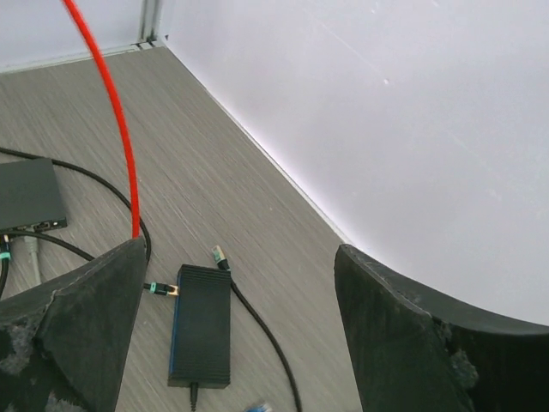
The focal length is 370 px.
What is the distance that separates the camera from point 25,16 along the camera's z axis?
0.593m

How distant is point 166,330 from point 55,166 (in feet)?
0.929

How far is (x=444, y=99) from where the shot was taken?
466mm

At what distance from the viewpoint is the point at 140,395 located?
38.9cm

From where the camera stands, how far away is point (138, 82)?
66.7cm

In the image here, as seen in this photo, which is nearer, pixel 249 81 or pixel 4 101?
pixel 4 101

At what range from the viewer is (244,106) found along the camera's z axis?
0.701m

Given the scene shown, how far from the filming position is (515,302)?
51.0cm

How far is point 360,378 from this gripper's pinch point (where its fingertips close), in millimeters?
64

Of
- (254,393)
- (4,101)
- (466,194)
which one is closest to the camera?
(254,393)

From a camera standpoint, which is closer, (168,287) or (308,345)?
(168,287)

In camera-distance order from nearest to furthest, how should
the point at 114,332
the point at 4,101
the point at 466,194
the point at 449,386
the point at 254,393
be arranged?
the point at 449,386
the point at 114,332
the point at 254,393
the point at 466,194
the point at 4,101

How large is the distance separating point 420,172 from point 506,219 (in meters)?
0.115

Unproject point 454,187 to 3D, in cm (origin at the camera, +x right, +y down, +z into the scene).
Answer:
(23.2, -2.4, 50.1)

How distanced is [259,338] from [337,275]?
1.199 feet

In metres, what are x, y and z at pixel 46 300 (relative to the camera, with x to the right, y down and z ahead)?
(-0.053, 0.022, 0.081)

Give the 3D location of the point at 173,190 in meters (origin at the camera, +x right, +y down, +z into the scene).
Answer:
(-0.155, -0.023, 0.559)

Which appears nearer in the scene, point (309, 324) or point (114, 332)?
point (114, 332)

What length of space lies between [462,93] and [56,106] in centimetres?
58.1

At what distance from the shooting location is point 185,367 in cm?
39.6

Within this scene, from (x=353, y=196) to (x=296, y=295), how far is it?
0.622 feet

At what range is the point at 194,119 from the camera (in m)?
0.665

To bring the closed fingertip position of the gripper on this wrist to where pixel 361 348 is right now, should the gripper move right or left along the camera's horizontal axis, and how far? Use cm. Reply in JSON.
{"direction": "right", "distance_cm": 4.2}

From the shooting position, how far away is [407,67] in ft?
1.575

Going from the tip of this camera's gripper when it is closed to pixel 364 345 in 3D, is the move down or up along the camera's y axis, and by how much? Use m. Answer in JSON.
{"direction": "down", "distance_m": 0.025}

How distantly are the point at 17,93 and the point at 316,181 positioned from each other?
507 mm

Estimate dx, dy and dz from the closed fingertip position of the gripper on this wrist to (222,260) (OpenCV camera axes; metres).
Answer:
(-0.057, 0.058, 0.362)
